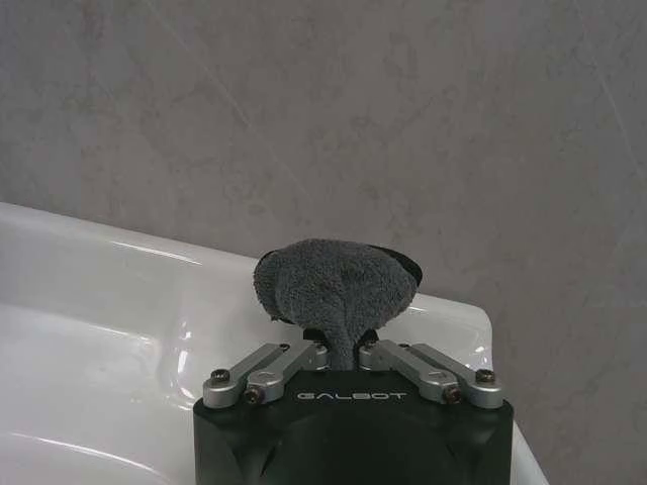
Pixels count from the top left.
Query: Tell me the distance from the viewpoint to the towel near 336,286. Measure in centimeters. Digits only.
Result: 17.7
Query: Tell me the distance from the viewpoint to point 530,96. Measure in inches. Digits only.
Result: 9.9
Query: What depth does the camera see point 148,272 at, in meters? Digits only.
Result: 0.271
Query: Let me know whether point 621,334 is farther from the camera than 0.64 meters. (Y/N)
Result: N.
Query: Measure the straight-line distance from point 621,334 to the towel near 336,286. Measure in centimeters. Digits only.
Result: 28.0
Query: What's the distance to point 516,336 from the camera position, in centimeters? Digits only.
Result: 31.6
